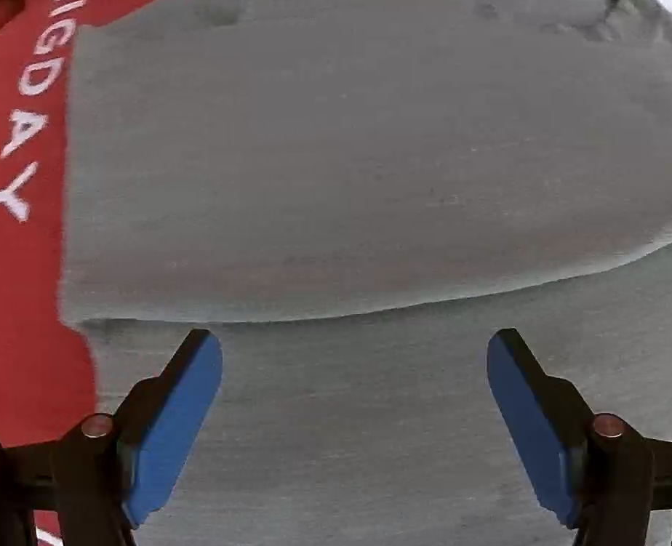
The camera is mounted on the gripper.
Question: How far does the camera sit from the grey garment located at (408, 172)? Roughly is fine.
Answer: Approximately 19cm.

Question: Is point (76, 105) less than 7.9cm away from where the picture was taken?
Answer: No

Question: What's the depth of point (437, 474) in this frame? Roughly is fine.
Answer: Somewhere near 17cm.

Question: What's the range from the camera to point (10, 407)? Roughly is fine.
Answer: Close to 17cm.

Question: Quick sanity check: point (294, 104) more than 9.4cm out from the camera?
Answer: Yes

